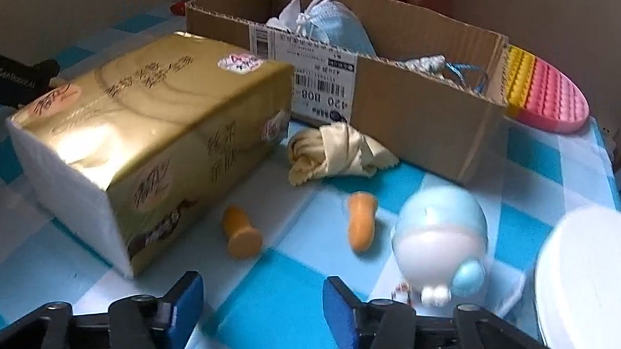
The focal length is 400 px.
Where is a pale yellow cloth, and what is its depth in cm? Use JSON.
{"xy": [331, 150], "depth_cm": 21.6}
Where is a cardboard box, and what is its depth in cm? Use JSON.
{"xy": [440, 125], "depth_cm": 21.7}
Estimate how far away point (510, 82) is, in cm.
34.2
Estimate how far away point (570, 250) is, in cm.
11.0
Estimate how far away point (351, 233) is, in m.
0.19
